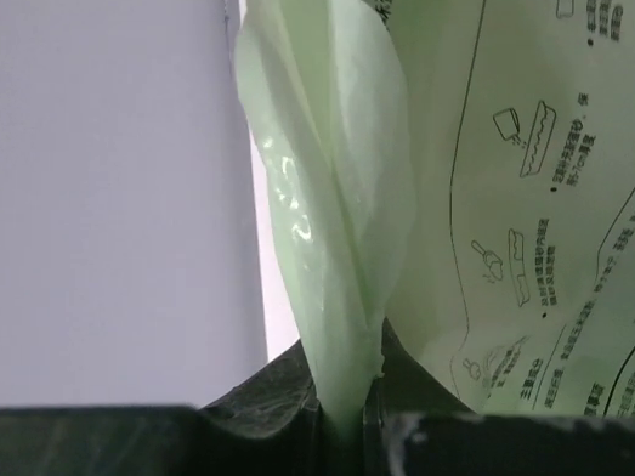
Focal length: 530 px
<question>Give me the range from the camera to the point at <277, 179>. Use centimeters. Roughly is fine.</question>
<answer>About 8 cm.</answer>
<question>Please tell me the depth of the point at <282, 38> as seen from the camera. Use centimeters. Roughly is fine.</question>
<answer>About 8 cm.</answer>
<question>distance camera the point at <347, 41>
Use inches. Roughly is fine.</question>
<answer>About 4 in.</answer>
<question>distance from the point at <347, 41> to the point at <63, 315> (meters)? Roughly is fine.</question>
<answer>About 0.57 m.</answer>
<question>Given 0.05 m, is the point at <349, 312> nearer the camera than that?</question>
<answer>No.</answer>
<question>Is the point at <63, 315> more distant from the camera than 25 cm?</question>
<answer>Yes.</answer>
